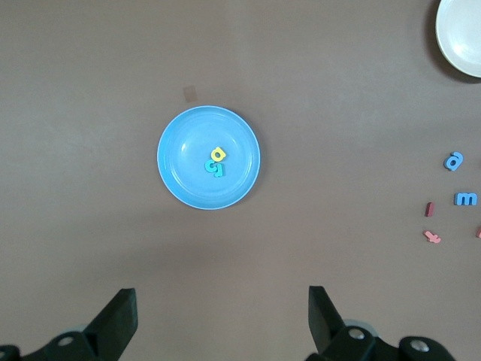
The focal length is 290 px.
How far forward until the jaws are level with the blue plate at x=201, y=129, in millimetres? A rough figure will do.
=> ~412 millimeters.
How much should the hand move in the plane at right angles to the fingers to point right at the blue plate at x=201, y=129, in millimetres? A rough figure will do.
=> 71 millimeters to the left, then 131 millimeters up.
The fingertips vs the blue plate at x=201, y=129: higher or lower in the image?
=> Lower.
